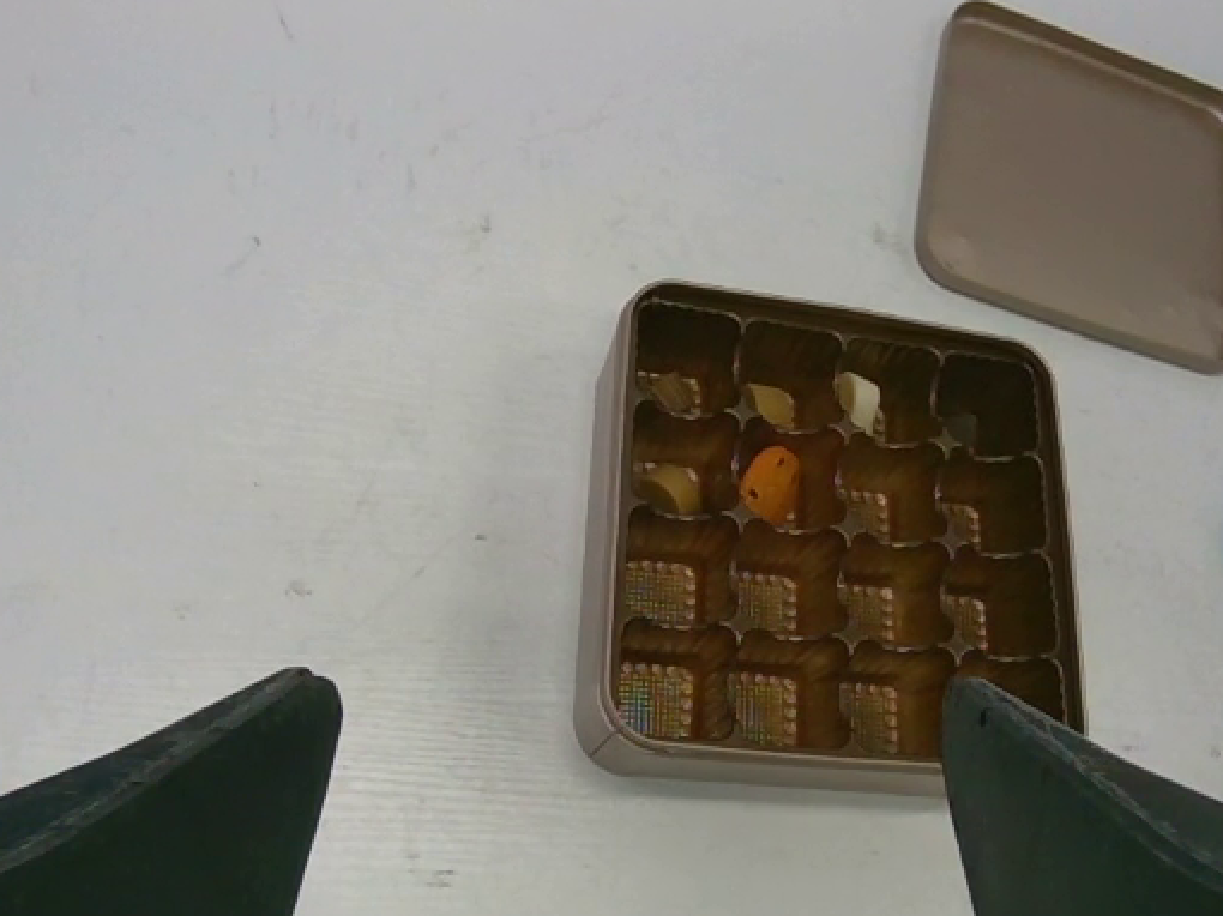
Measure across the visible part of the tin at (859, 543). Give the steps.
True size ~ 18.9 cm
Edge pixels: (589, 524), (1069, 558)
Apparent size = sqrt((1069 - 589)**2 + (558 - 524)**2) = 481 px
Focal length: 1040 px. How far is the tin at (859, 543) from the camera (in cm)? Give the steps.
Distance = focal length * true size / apparent size = 1040 * 18.9 / 481 = 40.9 cm
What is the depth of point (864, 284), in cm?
49.4
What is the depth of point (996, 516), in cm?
43.7
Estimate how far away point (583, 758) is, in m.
0.40
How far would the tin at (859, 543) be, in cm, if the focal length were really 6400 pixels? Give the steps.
Distance = focal length * true size / apparent size = 6400 * 18.9 / 481 = 251.5 cm
